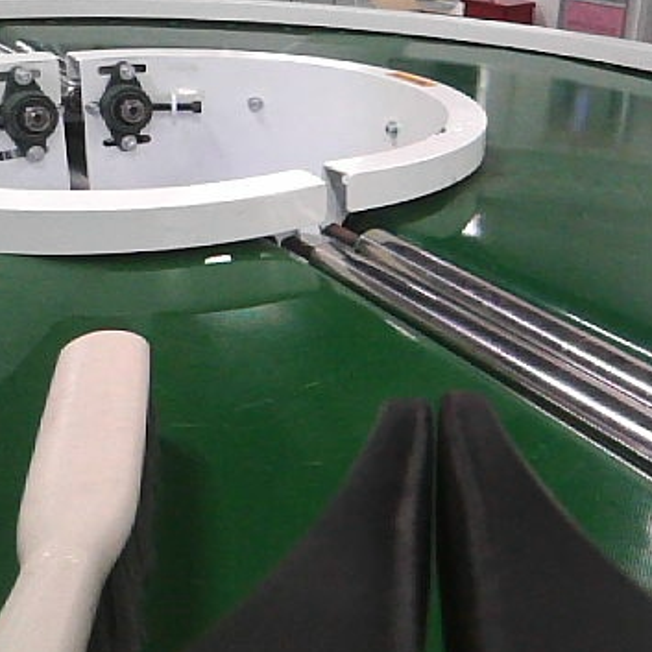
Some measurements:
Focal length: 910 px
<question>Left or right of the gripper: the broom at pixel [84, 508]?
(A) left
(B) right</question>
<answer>(A)</answer>
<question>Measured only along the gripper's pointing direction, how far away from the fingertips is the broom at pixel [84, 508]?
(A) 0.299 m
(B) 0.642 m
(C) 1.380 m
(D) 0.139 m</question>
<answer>(D)</answer>
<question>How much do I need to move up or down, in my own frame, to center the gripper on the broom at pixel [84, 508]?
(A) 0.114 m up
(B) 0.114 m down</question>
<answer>(B)</answer>
